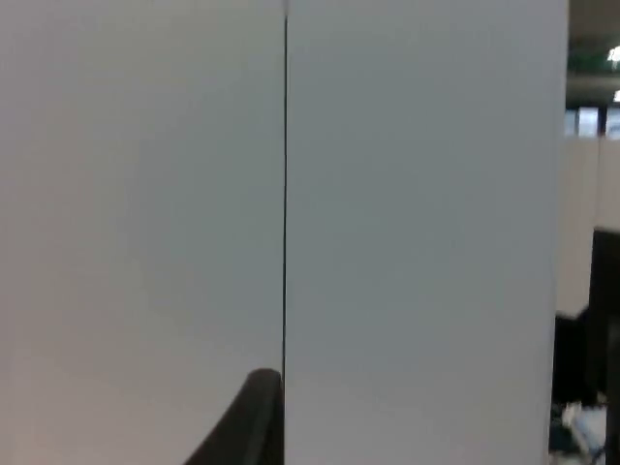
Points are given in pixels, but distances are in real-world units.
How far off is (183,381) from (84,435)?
0.150 m

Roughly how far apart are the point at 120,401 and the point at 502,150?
62.3 centimetres

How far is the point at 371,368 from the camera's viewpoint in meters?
0.856

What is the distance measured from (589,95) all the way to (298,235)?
131.08 inches

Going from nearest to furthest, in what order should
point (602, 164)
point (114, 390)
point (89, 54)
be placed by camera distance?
point (89, 54), point (114, 390), point (602, 164)

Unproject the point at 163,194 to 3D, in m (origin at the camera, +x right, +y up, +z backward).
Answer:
(-0.191, 0.073, -0.778)

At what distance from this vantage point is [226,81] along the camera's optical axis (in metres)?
0.764

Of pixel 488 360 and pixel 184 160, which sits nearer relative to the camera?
pixel 184 160

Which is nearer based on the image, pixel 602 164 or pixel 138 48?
pixel 138 48

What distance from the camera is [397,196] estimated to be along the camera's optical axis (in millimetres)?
803

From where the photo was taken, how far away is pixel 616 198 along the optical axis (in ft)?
6.993

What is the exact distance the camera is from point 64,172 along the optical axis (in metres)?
0.761

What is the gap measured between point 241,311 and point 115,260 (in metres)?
0.180

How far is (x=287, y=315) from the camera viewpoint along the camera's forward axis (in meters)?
0.824

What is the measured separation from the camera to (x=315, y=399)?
850mm

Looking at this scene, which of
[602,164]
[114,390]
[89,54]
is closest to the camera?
[89,54]

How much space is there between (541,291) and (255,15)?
1.786ft

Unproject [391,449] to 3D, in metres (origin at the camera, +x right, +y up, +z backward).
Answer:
(0.122, -0.296, -0.875)

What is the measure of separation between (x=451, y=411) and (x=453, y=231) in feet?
0.891

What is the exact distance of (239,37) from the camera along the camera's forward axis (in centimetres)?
75.8

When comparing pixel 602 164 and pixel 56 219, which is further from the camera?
pixel 602 164

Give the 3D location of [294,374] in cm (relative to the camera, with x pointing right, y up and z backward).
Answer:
(-2.1, -17.8, -84.1)

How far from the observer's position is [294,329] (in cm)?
83.0
